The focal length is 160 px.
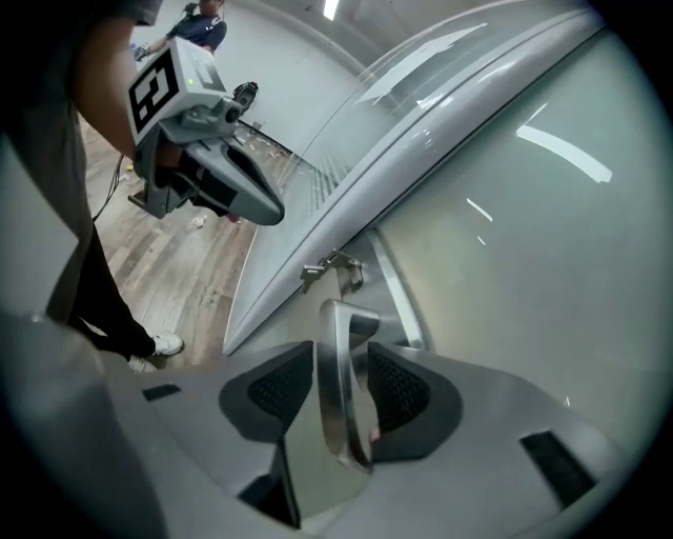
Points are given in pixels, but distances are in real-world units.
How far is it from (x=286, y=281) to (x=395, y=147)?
0.28 metres

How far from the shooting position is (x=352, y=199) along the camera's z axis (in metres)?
0.20

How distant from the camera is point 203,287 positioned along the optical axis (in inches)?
40.95

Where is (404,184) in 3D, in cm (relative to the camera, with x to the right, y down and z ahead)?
(8.4, -10.2, 17.8)

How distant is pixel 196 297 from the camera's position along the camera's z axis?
0.97 m

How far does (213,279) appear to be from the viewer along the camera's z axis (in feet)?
3.71

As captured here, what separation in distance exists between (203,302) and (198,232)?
68.1 centimetres

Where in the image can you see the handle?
(337, 400)

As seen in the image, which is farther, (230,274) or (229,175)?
(230,274)

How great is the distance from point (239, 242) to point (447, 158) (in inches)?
67.75

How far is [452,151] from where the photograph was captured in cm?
14.1

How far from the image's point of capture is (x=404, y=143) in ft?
0.50

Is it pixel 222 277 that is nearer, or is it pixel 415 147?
pixel 415 147

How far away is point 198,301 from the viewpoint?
38.17 inches

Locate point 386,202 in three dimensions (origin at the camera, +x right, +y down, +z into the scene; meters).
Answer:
(0.065, -0.083, 0.195)

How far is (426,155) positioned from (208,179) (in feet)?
0.75

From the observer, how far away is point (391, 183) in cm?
17.9
